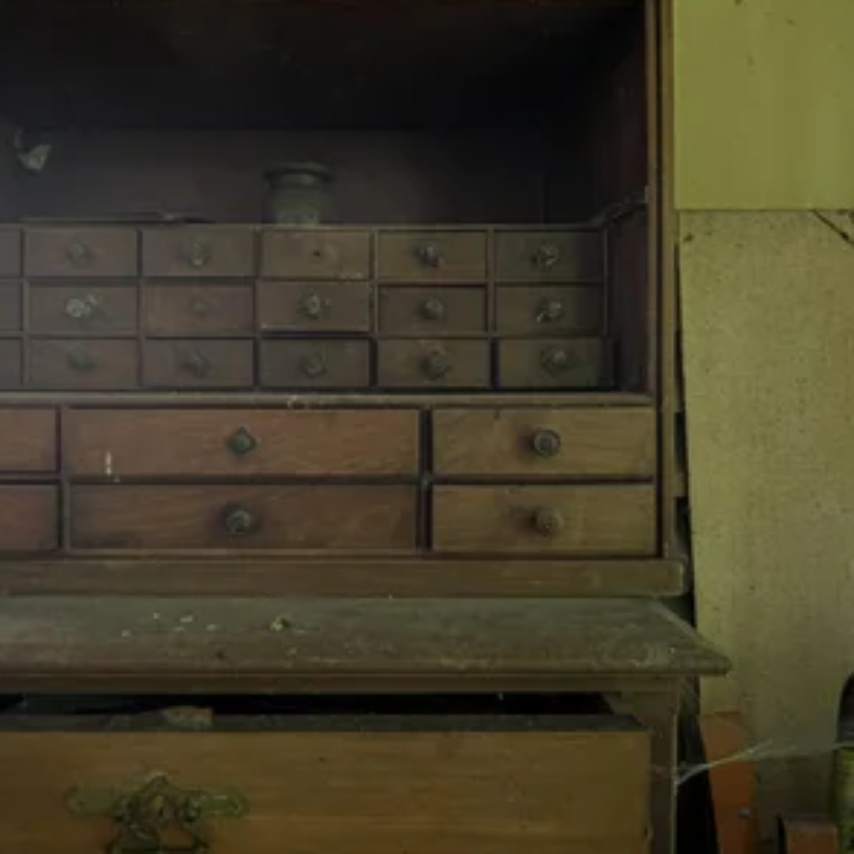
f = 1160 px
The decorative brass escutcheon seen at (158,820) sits 95.2 cm from the camera.
